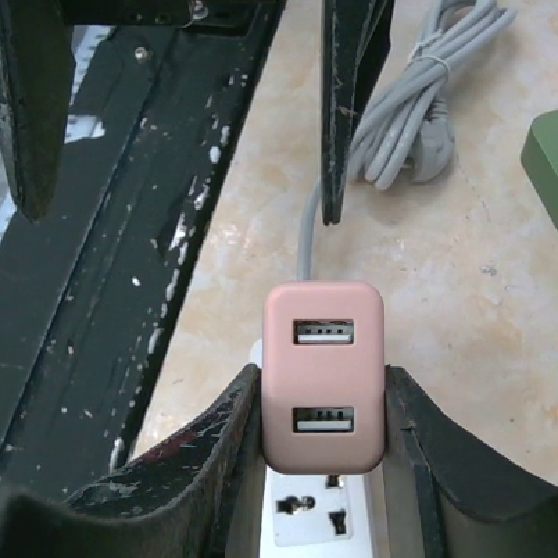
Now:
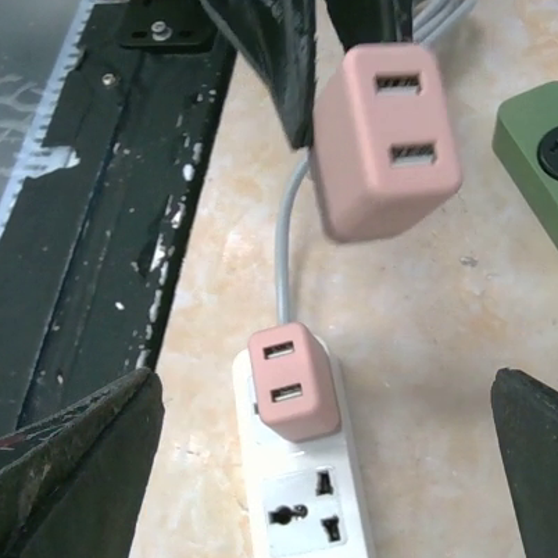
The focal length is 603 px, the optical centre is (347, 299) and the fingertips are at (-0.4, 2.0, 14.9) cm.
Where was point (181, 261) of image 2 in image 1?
[201, 243]
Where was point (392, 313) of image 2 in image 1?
[409, 314]
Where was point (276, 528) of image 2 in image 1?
[283, 517]
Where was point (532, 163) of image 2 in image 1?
out of view
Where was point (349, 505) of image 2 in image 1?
[357, 500]
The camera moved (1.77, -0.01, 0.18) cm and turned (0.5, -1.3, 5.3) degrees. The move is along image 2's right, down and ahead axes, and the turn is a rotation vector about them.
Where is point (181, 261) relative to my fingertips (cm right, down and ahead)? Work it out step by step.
Same point in image 1: (201, 243)
Lens distortion: small
With the camera's turn undone = (201, 243) rotated by (-0.5, 1.3, -5.3) degrees = (211, 262)
Disparity in x = 211 − 181 = 30 px
Pixels from centre = 211 − 347 = -136 px
Depth = (focal length × move right − pixels from centre × move ahead) / disparity = (603 × 1.77 − (-136) × 0.18) / 30 = (1067.31 − (-24.48)) / 30 = 1091.79 / 30 = 36.4 cm
Right of the camera = (x − centre x) × depth / focal length = (181 − 347) × 36.4 / 603 = -10.0 cm
Down from the camera = (y − centre y) × depth / focal length = (261 − 299) × 36.4 / 603 = -2.3 cm
Offset = (right, down, depth) − fingertips = (-10.0, -2.3, 36.4) − (-0.4, 2.0, 14.9) = (-9.6, -4.3, 21.5) cm
Between the fingers? no
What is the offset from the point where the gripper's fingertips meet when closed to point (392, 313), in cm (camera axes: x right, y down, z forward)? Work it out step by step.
Same point in image 1: (409, 314)
Lens distortion: small
With the camera's turn undone = (409, 314) rotated by (-0.5, 1.3, -5.3) degrees = (424, 313)
Disparity in x = 424 − 392 = 32 px
Pixels from centre = 424 − 347 = 77 px
Depth = (focal length × move right − pixels from centre × move ahead) / disparity = (603 × 1.77 − 77 × 0.18) / 32 = (1067.31 − 13.86) / 32 = 1053.45 / 32 = 32.9 cm
Right of the camera = (x − centre x) × depth / focal length = (392 − 347) × 32.9 / 603 = 2.5 cm
Down from the camera = (y − centre y) × depth / focal length = (313 − 299) × 32.9 / 603 = 0.8 cm
Offset = (right, down, depth) − fingertips = (2.5, 0.8, 32.9) − (-0.4, 2.0, 14.9) = (2.9, -1.2, 18.0) cm
Between the fingers? no
